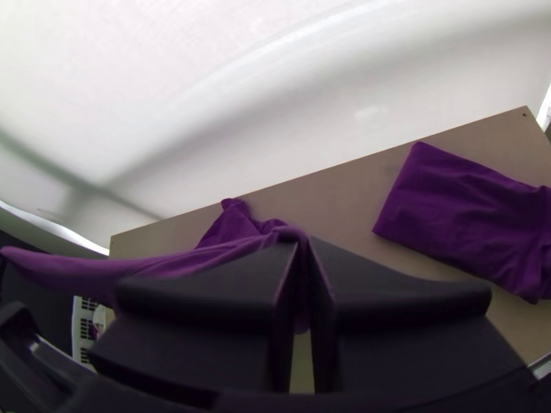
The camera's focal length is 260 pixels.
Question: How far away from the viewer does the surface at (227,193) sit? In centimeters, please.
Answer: 72.3

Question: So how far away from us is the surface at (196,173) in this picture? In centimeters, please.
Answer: 62.7

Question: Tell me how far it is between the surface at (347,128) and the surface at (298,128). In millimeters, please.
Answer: 103

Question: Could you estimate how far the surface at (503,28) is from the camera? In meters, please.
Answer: 0.246

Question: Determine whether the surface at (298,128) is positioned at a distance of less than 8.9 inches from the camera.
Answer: Nope

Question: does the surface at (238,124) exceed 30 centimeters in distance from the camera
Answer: Yep

